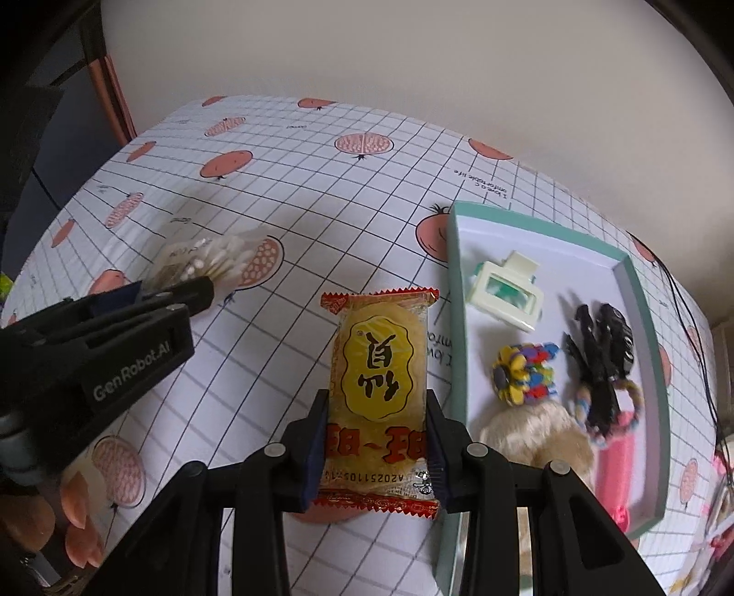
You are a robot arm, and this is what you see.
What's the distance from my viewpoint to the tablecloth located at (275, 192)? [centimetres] The camera is 25.3 centimetres from the tablecloth located at (275, 192).
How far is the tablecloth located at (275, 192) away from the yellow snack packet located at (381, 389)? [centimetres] The distance is about 23.9 centimetres.
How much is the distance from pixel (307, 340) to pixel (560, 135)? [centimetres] I'd say 44.1 centimetres.
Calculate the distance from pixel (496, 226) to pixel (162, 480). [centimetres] Looks like 34.4 centimetres.
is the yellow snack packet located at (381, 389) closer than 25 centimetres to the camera yes
